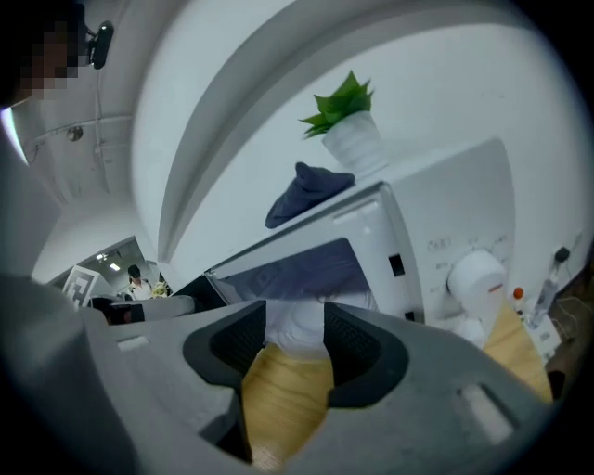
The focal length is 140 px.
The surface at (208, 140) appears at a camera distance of 48.5 centimetres.
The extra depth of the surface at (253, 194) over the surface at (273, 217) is 30.4 centimetres.
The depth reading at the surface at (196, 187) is 69.5 centimetres.
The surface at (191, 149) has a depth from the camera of 47.3 centimetres.
